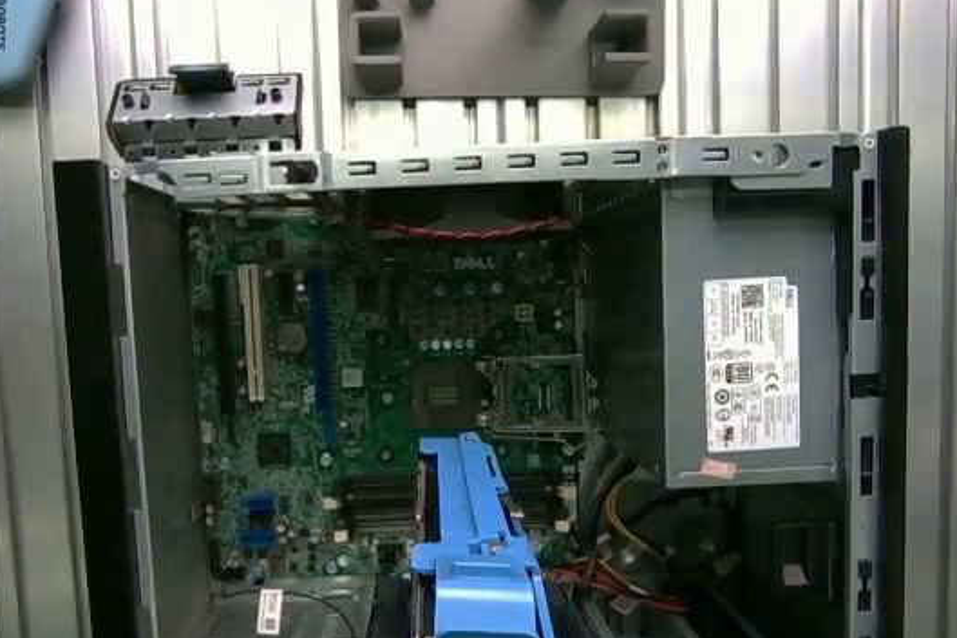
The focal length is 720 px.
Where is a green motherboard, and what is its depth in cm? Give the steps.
Location: (348, 344)
Endpoints: (200, 400), (582, 374)
Span in the image = √((582 - 200)² + (400 - 374)²) = 383 px
Real span ≈ 24.4 cm
Depth = focal length · real span / span in the image = 720 · 24.4 / 383 = 45.9 cm
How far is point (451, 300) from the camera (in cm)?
45.4
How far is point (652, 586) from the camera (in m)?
0.464
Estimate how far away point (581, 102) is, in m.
0.463
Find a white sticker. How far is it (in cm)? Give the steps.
Location: (751, 313)
Endpoints: (750, 279), (753, 449)
Span in the image = √((753 - 750)² + (449 - 279)²) = 170 px
Real span ≈ 7.6 cm
Depth = focal length · real span / span in the image = 720 · 7.6 / 170 = 32.2 cm
